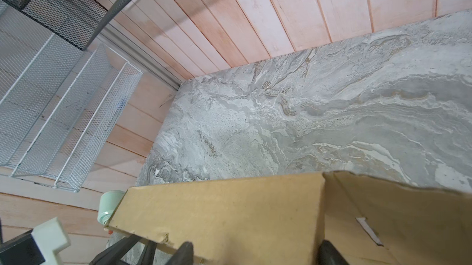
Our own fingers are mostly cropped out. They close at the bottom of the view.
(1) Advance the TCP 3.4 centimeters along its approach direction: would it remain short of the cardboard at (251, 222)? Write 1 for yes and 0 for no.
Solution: 0
